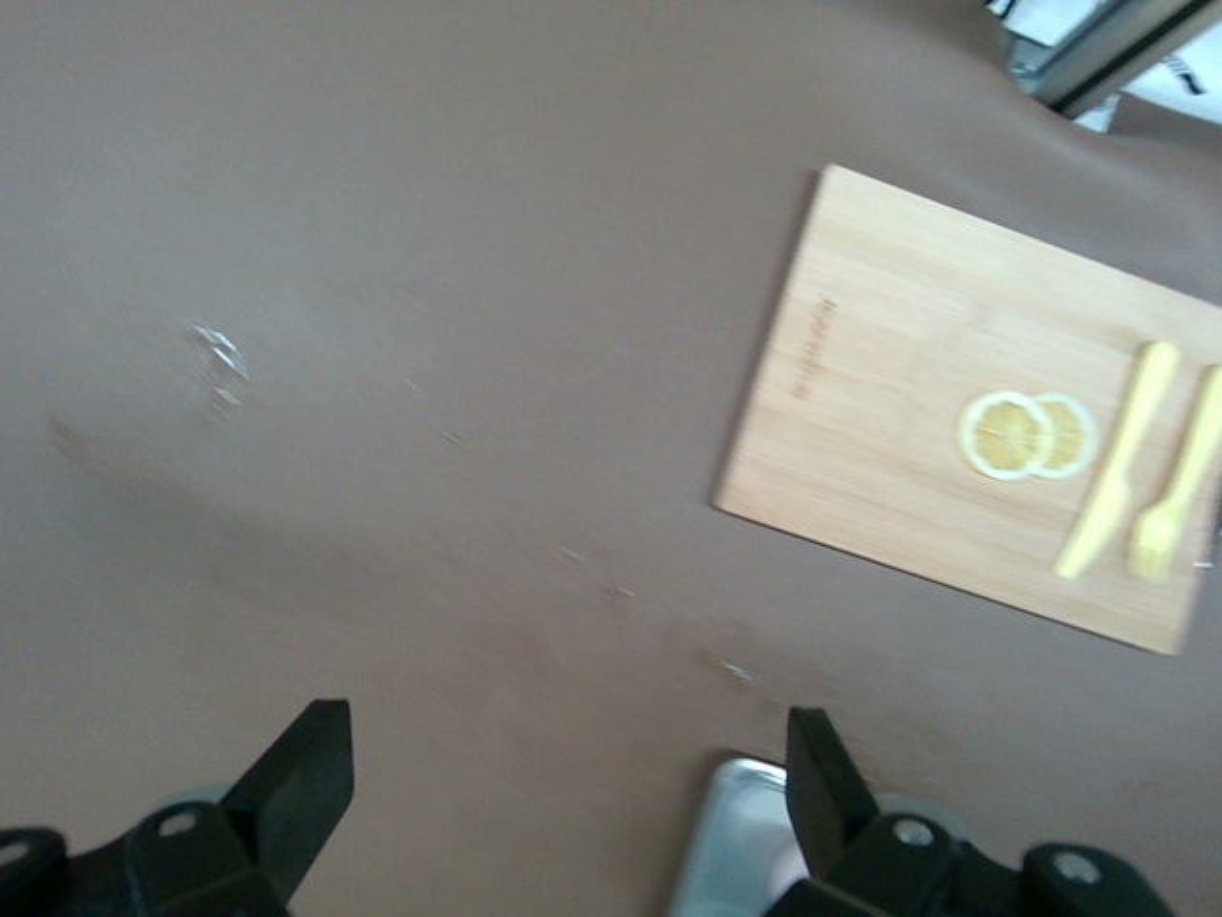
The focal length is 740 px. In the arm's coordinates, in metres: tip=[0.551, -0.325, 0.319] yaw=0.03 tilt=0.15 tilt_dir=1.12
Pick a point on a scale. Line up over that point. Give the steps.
Scale: at (736, 849)
Spot straight below the gripper: (569, 583)
Gap right in the image ≈ 0.099 m
Gap up in the image ≈ -0.162 m
Image right, in the arm's axes = (cos(yaw), sin(yaw)) = (cos(0.03), sin(0.03)) = (1.000, 0.030)
Image up, in the arm's axes = (-sin(yaw), cos(yaw)) = (-0.030, 1.000)
Move = gap right * image right + gap up * image up = 0.099 * (1.000, 0.030) + (-0.162) * (-0.030, 1.000) = (0.104, -0.159) m
New position = tip + move = (0.551, -0.325) + (0.104, -0.159) = (0.655, -0.484) m
Distance to move = sqrt(0.104^2 + (-0.159)^2) = 0.190 m
Lined up before moving (within 0.02 m)? 0.190 >= 0.02, so no
